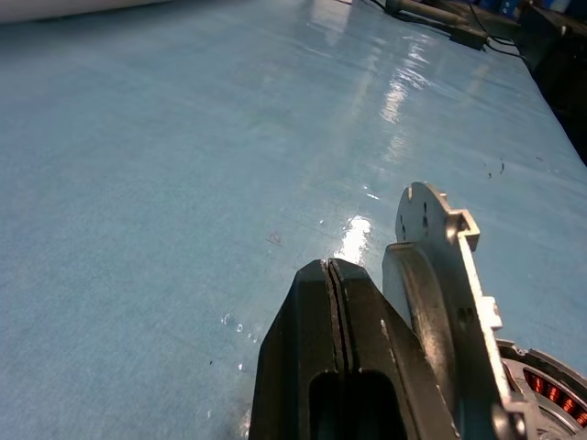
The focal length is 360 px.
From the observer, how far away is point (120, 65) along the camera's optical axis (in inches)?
14.14

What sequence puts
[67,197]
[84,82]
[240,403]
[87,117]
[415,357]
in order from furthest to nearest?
[84,82] → [87,117] → [67,197] → [240,403] → [415,357]

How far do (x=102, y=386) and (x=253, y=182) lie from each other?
15.9cm

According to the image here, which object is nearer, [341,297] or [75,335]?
[341,297]

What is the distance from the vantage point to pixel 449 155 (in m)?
0.36

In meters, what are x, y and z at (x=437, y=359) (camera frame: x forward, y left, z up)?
(0.079, -0.032, -0.030)

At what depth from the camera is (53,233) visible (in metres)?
0.20

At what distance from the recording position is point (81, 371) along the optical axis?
0.15 metres

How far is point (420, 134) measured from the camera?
1.269ft

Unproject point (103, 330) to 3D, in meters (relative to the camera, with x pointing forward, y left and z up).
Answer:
(0.165, 0.087, -0.050)

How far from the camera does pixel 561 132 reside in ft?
1.65

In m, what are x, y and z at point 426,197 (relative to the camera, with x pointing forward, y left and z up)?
(0.104, -0.038, 0.007)

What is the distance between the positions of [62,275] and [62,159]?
10.1 centimetres

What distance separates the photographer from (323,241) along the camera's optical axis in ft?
0.77

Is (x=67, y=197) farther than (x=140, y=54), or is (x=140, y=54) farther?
(x=140, y=54)

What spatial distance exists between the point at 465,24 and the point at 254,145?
744 mm

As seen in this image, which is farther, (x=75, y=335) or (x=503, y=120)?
(x=503, y=120)

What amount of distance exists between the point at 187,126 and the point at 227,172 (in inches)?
2.72

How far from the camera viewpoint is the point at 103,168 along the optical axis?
0.24 meters

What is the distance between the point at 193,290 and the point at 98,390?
61 mm

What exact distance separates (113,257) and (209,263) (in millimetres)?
51

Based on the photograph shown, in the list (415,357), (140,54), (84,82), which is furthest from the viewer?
(140,54)

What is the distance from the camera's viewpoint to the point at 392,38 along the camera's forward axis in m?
0.68
